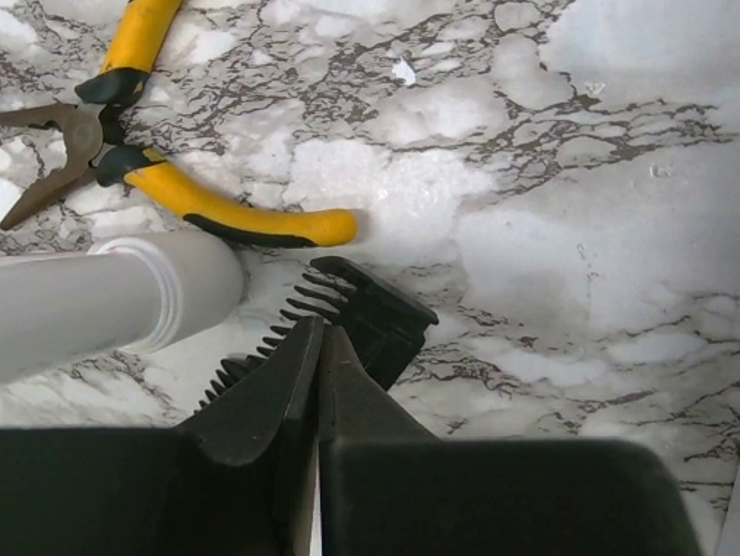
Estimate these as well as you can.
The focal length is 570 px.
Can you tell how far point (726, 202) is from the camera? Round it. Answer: 16cm
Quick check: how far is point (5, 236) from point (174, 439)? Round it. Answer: 24cm
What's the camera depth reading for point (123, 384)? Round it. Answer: 22cm
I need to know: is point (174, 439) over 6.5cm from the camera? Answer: no
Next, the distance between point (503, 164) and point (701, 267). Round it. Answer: 6cm
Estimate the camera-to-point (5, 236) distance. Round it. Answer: 23cm
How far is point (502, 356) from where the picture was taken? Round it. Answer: 18cm
